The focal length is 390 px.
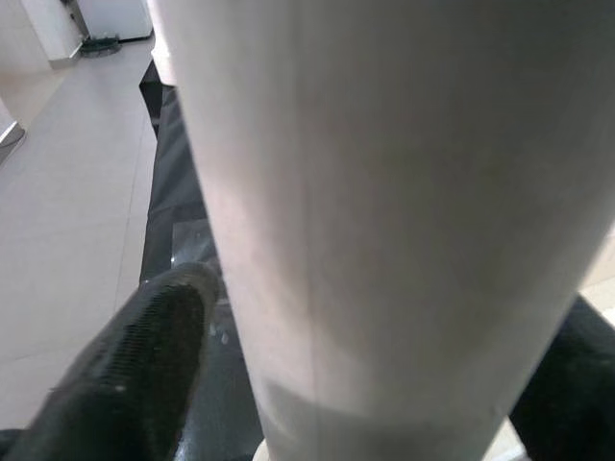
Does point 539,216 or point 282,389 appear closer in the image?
point 539,216

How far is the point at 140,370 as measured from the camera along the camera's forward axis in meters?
0.064

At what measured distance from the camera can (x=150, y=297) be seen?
0.075 meters

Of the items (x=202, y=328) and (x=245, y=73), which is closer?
(x=245, y=73)

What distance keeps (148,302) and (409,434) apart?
2.06 inches

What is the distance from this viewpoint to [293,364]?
2.48 inches

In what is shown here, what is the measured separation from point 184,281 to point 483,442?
0.223 feet

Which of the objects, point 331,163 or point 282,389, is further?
point 282,389

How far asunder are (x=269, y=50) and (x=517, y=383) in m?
0.065

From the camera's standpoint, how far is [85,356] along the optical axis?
0.062 meters

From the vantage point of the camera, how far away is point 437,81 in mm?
37

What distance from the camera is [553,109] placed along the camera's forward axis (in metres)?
0.041

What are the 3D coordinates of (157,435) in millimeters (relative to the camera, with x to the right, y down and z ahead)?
(-26, 34, 65)

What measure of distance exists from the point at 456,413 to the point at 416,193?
4.1 cm

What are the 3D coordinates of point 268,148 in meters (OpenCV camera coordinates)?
(-0.006, -0.010, 0.047)

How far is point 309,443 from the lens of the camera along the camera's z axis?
0.246ft

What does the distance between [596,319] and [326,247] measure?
0.050 m

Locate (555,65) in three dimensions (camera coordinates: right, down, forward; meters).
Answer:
(0.024, -0.016, 0.039)

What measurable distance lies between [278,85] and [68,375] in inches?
2.13

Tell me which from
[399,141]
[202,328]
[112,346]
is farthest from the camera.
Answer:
[202,328]

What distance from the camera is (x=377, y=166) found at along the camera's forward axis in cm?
4.4

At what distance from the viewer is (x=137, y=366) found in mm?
63

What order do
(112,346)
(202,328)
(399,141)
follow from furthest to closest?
(202,328)
(112,346)
(399,141)
